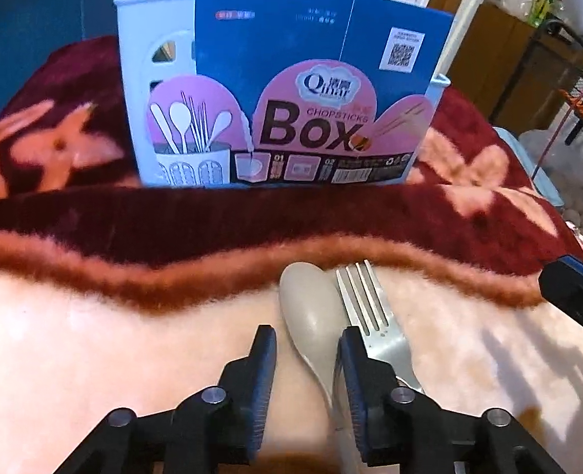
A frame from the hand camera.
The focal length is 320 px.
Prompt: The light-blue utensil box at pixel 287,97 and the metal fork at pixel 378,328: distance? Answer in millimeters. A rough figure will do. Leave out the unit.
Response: 114

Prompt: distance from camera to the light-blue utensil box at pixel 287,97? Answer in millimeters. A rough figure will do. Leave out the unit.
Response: 140

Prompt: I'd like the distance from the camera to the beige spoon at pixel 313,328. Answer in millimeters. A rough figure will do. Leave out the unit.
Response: 128

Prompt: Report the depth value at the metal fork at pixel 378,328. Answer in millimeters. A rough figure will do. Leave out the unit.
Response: 133

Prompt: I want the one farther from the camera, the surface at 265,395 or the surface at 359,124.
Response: surface at 359,124

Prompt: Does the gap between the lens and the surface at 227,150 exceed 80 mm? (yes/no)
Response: Yes

